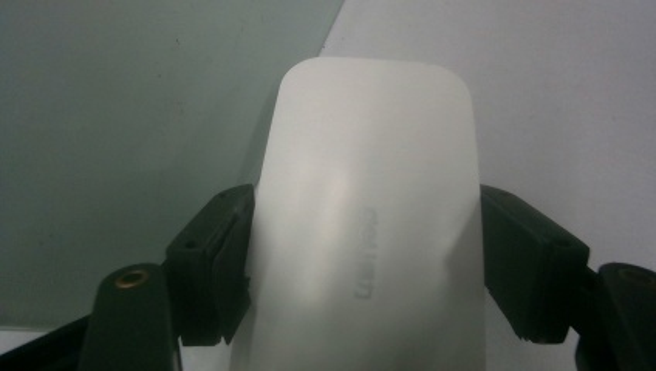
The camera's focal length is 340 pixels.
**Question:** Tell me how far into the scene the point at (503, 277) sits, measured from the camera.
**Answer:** 3.1 inches

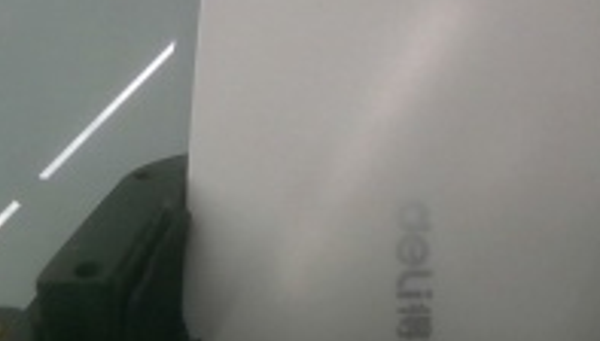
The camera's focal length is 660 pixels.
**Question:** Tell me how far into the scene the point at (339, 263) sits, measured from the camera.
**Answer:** 3.4 inches

